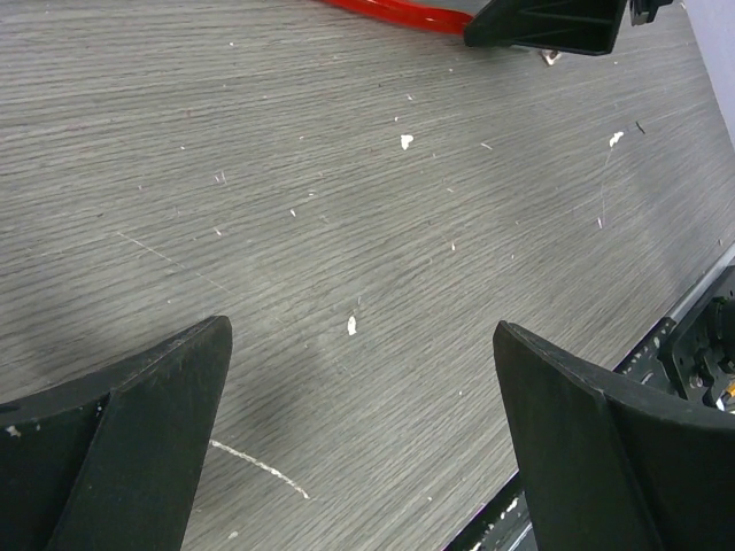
Input: Taking depth into account, what's the distance between pixel x=37, y=476 and the desk near x=379, y=219?
a. 17.9 cm b. 9.2 cm c. 34.9 cm
Output: a.
Input: Which is the far one, pixel x=314, y=340 or the desk near x=379, y=219?
a. pixel x=314, y=340 b. the desk near x=379, y=219
Output: b.
Input: How far is pixel x=482, y=167 located from pixel x=360, y=164?
a. 9.1 cm b. 32.5 cm c. 17.2 cm d. 4.8 cm
Output: a.
Input: Report the point-to-point distance between pixel x=314, y=340 and pixel x=614, y=171.
a. 61.0 cm b. 30.6 cm c. 15.3 cm d. 121.6 cm
Output: b.
Input: What is the distance between the camera and pixel x=482, y=167?
a. 14.2 cm b. 27.4 cm c. 53.1 cm
Output: b.
Input: depth from camera for pixel x=91, y=248
a. 2.7 cm b. 15.4 cm c. 4.8 cm d. 8.6 cm
Output: b.
